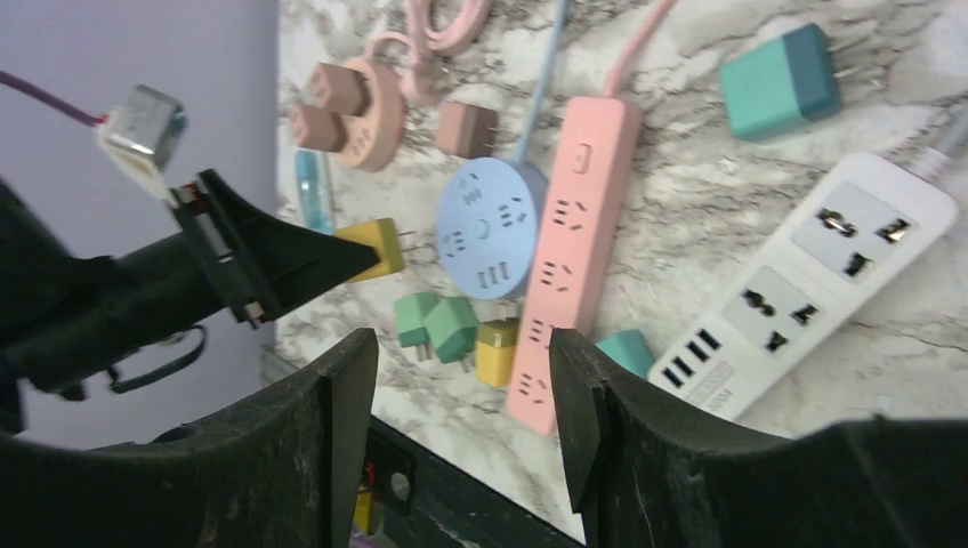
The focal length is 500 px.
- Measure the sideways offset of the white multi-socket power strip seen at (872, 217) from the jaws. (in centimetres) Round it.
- right 17cm
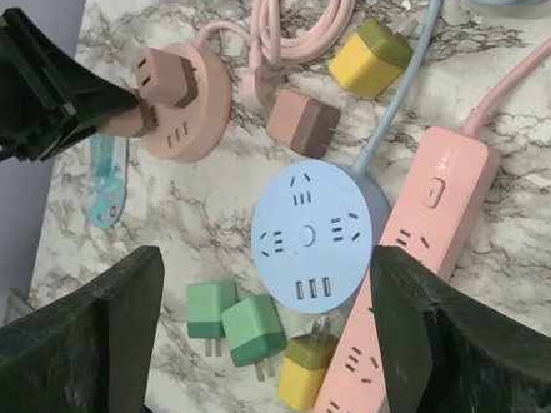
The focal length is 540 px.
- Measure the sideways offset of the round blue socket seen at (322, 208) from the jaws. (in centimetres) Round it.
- right 3cm
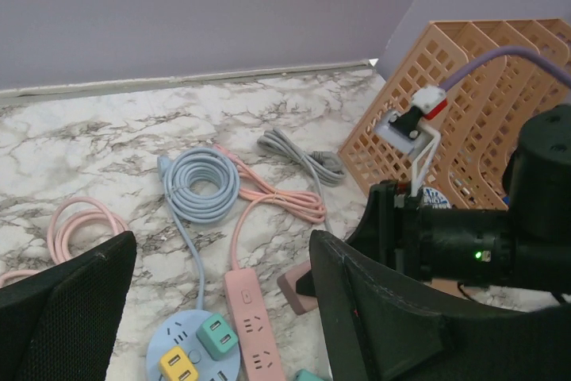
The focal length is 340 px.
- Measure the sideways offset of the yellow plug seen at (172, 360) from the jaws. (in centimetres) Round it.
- left 6cm
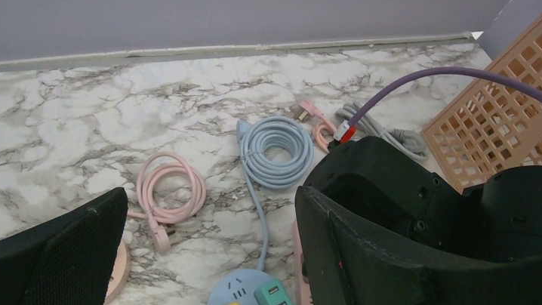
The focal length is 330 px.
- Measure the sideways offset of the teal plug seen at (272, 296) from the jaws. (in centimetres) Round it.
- right 6cm
